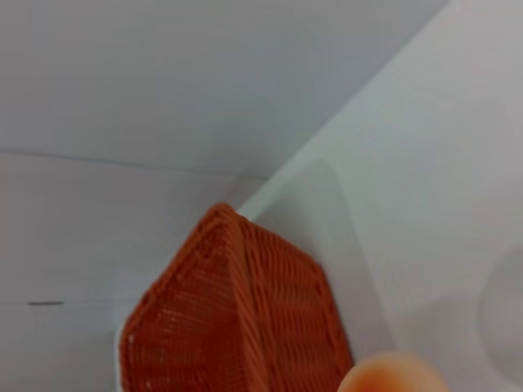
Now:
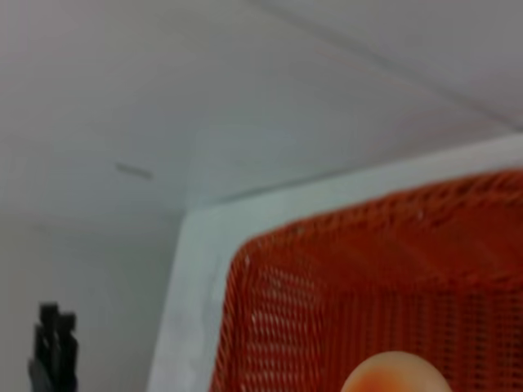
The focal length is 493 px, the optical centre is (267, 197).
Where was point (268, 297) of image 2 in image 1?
[156, 362]
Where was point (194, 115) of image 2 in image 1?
[55, 244]
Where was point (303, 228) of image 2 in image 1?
[151, 296]
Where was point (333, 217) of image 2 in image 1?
[161, 279]
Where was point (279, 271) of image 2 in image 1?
[158, 339]
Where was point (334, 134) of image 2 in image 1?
[160, 224]
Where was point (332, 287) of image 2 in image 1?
[202, 336]
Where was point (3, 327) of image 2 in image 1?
out of view
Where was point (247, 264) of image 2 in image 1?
[131, 341]
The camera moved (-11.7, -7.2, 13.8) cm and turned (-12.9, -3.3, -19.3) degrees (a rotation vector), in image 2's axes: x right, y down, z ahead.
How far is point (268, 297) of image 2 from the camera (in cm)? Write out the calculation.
Same point in image 1: (156, 362)
Lens distortion: small
With the camera's turn undone = (156, 362) rotated by (12.9, 3.3, 19.3) degrees = (161, 208)
Disparity in x = 161 - 268 = -107 px
Pixels from centre = 161 - 267 = -106 px
Depth = (focal length * move right - pixels from centre * move ahead) / disparity = (493 * (-11.7) - (-106) * 13.8) / (-107) = (-5768.1 - (-1462.8)) / (-107) = -4305.3 / (-107) = 40.2 cm
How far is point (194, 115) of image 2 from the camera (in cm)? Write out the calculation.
Same point in image 1: (55, 244)
Lens distortion: small
With the camera's turn undone = (55, 244) rotated by (12.9, 3.3, 19.3) degrees = (99, 67)
Disparity in x = 99 - 194 = -95 px
Pixels from centre = 99 - 267 = -168 px
Depth = (focal length * move right - pixels from centre * move ahead) / disparity = (493 * (-11.7) - (-168) * 13.8) / (-95) = (-5768.1 - (-2318.4)) / (-95) = -3449.7 / (-95) = 36.3 cm
